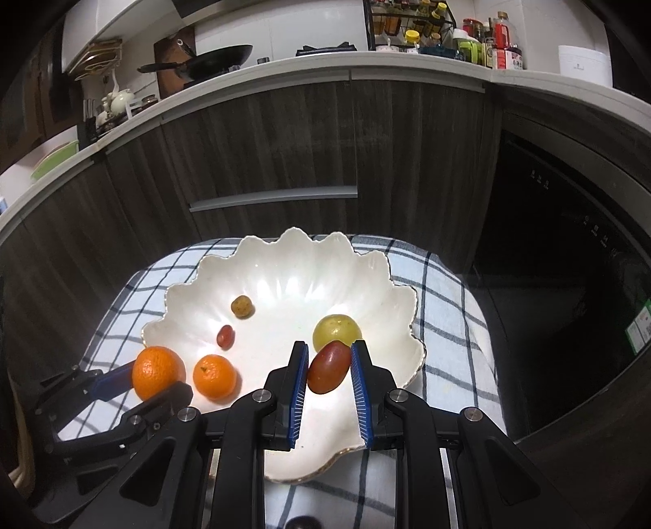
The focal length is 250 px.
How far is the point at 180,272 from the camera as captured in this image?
0.389 metres

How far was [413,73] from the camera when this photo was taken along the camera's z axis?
43.2cm

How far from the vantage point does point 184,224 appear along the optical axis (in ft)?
2.697

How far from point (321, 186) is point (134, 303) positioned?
1.877 feet

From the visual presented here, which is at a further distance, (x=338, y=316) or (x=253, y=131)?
(x=253, y=131)

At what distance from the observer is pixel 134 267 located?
34.85 inches

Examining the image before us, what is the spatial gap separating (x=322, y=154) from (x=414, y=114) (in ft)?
0.898

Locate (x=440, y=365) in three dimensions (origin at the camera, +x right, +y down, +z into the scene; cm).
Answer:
(11.4, 8.7, 22.8)

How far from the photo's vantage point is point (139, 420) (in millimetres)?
86

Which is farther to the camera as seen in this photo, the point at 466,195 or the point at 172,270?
the point at 466,195

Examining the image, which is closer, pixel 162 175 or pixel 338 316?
pixel 338 316

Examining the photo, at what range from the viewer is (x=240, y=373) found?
0.244 m

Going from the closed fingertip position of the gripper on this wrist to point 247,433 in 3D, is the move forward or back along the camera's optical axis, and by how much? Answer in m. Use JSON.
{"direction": "back", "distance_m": 0.070}

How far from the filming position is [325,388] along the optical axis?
111 mm

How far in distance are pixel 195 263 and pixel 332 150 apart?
1.505ft

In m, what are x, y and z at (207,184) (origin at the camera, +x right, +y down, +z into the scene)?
(-0.395, -0.313, 0.709)

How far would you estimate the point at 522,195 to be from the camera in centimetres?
43.1

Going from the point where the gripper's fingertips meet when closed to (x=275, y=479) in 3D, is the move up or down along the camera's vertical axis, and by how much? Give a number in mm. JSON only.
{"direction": "down", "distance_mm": 89}

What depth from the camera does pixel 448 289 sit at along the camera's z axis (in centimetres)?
30.0

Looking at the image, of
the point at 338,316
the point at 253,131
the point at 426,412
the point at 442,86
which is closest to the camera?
the point at 426,412

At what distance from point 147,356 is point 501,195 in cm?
76.2

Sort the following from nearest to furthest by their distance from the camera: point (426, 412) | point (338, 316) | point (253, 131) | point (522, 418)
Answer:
1. point (426, 412)
2. point (338, 316)
3. point (522, 418)
4. point (253, 131)

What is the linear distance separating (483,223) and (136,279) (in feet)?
3.034

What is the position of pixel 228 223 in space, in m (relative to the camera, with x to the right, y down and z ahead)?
(-0.349, -0.198, 0.810)

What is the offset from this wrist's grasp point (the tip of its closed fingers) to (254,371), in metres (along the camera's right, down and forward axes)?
(-0.079, 0.060, 0.117)

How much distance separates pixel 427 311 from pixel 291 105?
0.590 metres

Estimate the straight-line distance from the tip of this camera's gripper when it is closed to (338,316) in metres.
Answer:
0.103
